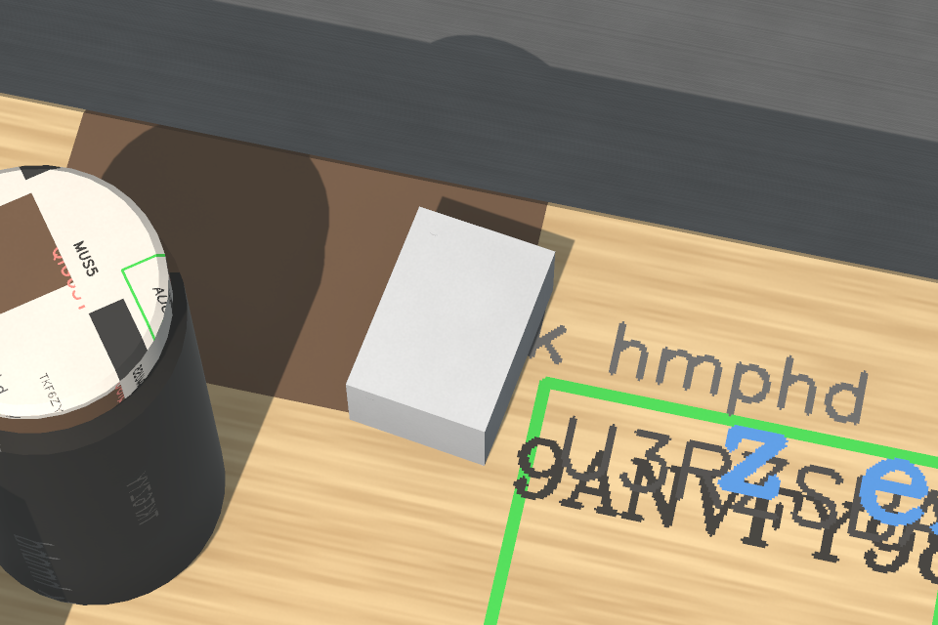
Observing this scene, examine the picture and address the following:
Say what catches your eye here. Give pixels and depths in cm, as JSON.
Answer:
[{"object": "block", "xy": [450, 335], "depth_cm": 80.7}]

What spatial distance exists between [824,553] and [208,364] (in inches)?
7.08

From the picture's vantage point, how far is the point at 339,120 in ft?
4.635

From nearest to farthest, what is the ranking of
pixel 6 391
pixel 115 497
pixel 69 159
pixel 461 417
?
pixel 6 391 < pixel 115 497 < pixel 461 417 < pixel 69 159

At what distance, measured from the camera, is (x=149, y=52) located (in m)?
1.391

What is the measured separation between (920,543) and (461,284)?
0.145 meters

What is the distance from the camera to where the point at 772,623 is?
0.802 m

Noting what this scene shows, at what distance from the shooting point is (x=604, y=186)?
1414mm

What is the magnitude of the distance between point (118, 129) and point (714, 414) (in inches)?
7.60

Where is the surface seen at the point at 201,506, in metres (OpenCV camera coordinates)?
(-0.071, 0.051, 0.782)

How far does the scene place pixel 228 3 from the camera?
1.329m

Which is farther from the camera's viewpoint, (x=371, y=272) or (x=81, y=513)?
(x=371, y=272)

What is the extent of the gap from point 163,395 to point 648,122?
0.670 m

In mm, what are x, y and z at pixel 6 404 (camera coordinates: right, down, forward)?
(-106, 21, 675)

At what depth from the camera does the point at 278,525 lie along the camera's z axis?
81.3cm

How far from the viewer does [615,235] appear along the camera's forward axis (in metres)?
0.848

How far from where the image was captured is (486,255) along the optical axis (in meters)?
0.816

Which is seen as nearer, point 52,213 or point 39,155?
point 52,213
